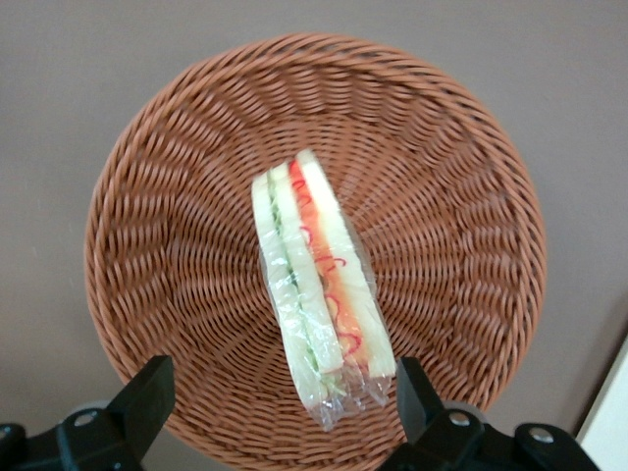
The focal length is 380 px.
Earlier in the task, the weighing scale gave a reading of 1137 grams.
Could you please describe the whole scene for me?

A round woven container sits on a plain grey surface, seen from above. Inside it lies a sandwich with pale bread and red-orange and green fillings, in clear plastic. Two black gripper fingers reach in from the bottom edge, and a pale object shows at the lower right corner.

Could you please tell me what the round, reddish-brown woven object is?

A wicker basket

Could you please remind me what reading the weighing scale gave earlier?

The weighing scale read 1137 grams.

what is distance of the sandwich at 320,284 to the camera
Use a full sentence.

Measured from the camera, the sandwich at 320,284 is 7.6 in away.

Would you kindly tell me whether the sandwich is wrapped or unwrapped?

Wrapped in clear plastic

